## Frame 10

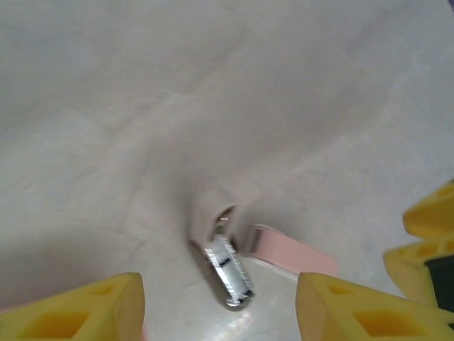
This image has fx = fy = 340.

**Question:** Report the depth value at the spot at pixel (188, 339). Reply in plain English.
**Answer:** Close to 24.3 cm.

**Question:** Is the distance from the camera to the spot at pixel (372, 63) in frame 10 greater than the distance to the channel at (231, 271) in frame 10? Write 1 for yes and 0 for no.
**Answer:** 1

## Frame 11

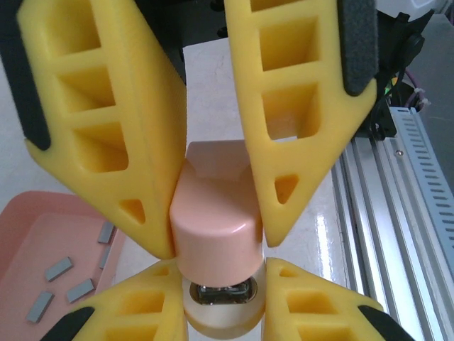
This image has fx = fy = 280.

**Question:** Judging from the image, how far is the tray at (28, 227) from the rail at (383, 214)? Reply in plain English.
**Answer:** It's about 43.5 cm.

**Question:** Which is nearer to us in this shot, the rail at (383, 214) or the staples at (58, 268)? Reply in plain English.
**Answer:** The staples are closest.

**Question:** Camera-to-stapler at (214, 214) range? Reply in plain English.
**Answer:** Roughly 6.0 cm.

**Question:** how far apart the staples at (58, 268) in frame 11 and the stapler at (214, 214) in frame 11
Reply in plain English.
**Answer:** My estimate is 31.1 cm.

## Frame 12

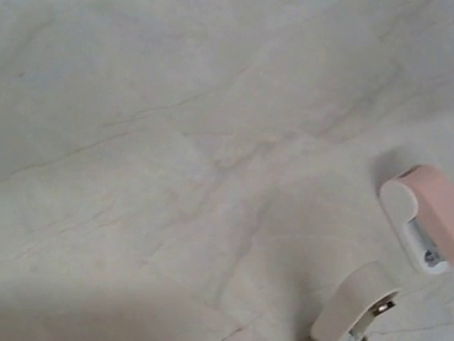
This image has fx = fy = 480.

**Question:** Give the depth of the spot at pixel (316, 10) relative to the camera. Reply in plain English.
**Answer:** Around 30.3 cm.

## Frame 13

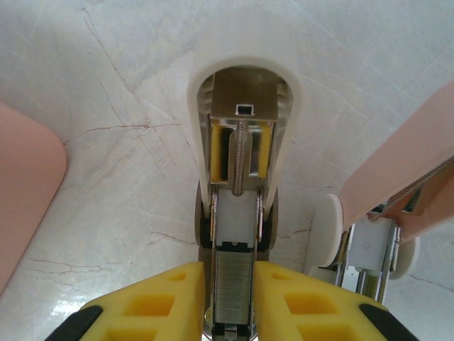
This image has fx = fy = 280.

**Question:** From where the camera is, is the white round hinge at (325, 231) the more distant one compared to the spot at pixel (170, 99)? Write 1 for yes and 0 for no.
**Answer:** 0

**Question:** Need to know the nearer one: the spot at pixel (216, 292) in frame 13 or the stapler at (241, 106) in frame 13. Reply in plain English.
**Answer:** The stapler at (241, 106) in frame 13, it seems.

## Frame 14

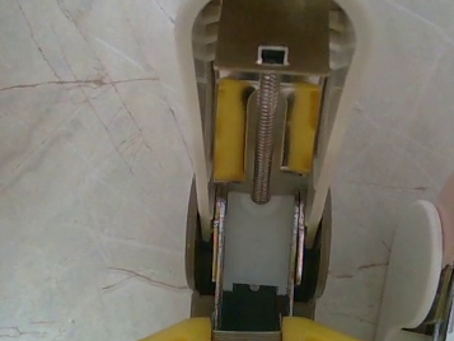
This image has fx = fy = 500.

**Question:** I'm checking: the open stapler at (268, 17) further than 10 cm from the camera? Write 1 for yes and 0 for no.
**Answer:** 0

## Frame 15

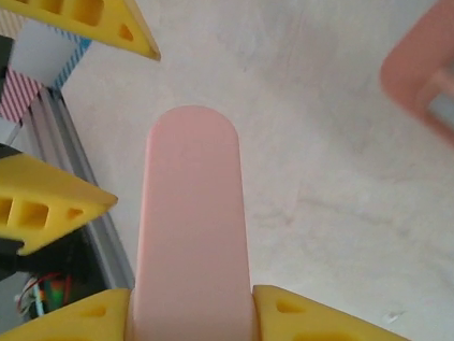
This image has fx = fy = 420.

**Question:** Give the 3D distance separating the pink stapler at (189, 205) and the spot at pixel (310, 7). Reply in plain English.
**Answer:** They're about 31.2 cm apart.

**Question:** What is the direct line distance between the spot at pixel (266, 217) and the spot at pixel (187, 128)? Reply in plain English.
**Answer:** Around 23.2 cm.

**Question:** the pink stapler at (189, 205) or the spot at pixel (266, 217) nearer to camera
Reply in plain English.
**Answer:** The pink stapler at (189, 205), I think.

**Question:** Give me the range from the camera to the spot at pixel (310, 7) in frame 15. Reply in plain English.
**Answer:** I'd say 35.4 cm.

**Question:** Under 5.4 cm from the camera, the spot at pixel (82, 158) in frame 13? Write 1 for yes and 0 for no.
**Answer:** 0

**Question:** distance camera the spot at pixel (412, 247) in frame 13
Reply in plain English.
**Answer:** Depth: 8.7 cm.

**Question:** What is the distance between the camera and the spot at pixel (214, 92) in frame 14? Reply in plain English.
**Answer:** Roughly 6.8 cm.

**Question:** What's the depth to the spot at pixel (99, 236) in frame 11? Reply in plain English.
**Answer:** Somewhere near 32.1 cm.

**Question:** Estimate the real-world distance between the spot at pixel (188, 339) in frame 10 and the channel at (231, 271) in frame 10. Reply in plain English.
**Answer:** Estimated: 5.7 cm.

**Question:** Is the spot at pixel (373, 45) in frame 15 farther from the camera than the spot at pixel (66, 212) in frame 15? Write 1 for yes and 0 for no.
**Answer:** 1

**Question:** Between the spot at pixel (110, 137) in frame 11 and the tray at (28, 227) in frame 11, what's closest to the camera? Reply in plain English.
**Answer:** The spot at pixel (110, 137) in frame 11 is closer.

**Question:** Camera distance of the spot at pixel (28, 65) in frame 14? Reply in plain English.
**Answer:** Estimated at 12.1 cm.

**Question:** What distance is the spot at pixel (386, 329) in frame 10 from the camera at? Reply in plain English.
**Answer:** 7.2 cm.

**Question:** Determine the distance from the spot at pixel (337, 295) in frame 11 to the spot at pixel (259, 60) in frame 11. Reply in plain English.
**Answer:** They're about 5.8 cm apart.

